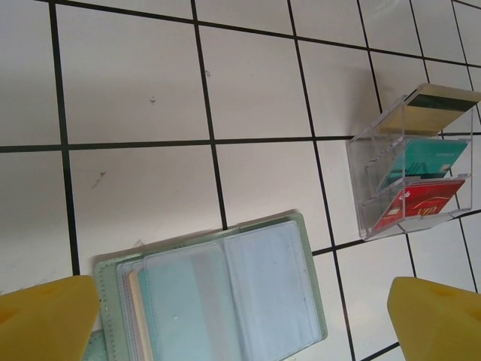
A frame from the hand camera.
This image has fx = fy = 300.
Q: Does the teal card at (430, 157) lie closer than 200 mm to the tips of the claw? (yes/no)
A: no
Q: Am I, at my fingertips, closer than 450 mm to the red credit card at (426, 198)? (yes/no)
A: yes
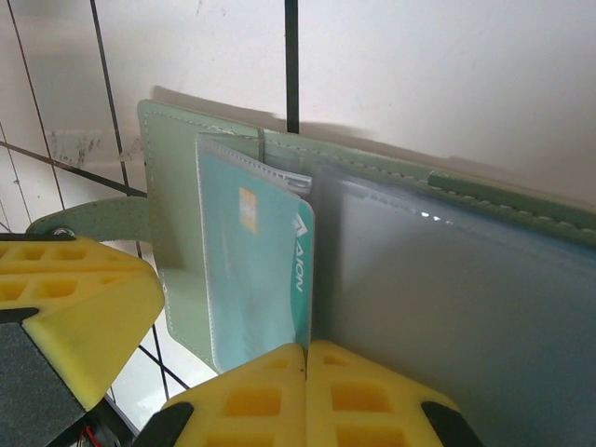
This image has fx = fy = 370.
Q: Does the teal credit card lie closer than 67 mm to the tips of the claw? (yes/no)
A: yes
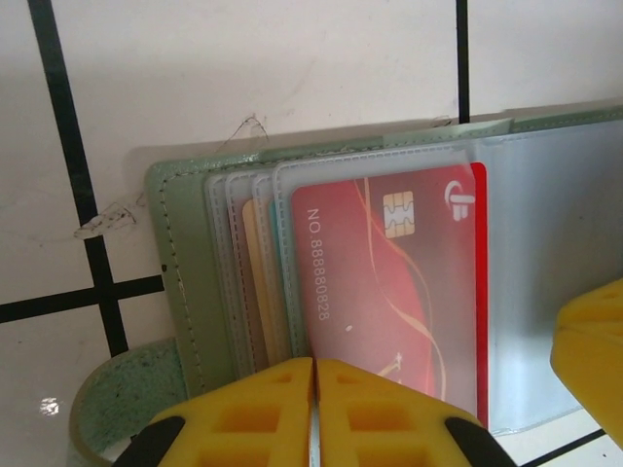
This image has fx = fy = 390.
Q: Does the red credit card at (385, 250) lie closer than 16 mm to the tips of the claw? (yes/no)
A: no
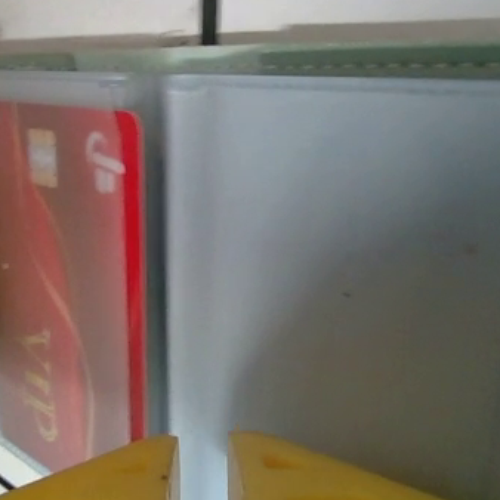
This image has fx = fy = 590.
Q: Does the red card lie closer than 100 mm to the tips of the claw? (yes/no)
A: yes
